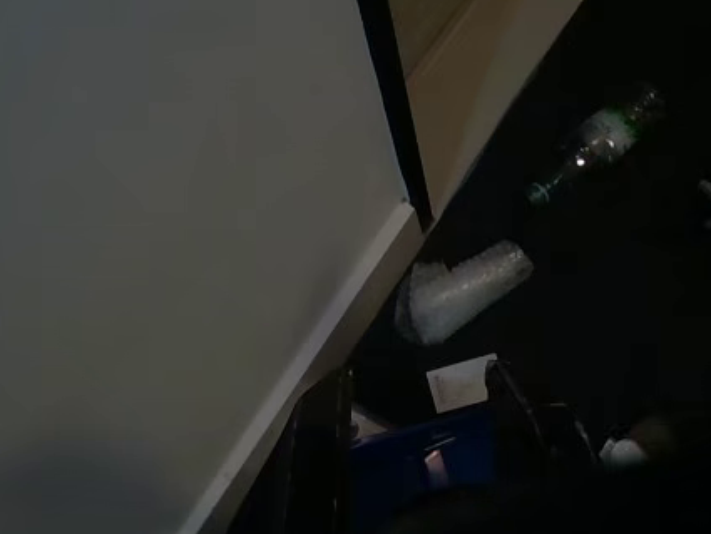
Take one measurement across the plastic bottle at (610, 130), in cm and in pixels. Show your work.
Actual size ≈ 18.3 cm
Endpoints: (537, 204), (653, 88)
Size in the image = √((653 - 537)² + (204 - 88)²) = 164 px
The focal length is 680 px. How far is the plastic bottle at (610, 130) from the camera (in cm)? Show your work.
Depth = focal length · actual size / size in the image = 680 · 18.3 / 164 = 75.9 cm
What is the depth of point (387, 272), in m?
0.73
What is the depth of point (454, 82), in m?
0.88
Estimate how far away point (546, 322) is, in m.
0.72
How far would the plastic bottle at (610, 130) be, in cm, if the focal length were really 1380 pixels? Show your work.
Depth = focal length · actual size / size in the image = 1380 · 18.3 / 164 = 154.0 cm
